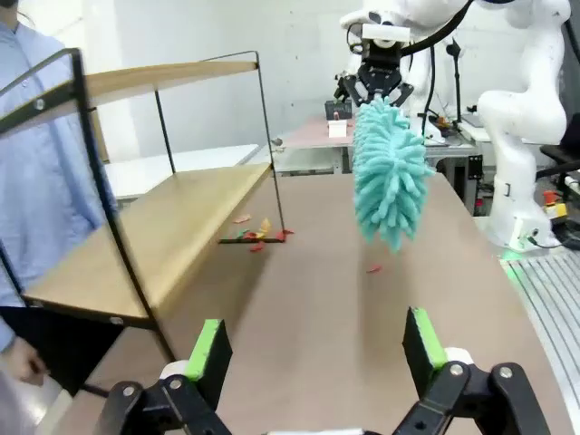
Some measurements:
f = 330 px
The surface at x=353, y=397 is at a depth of 0.32 metres.
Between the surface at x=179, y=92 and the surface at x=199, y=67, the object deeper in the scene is the surface at x=179, y=92.
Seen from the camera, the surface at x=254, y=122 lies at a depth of 3.34 metres.
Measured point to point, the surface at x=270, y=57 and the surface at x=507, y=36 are 2.49 metres apart.
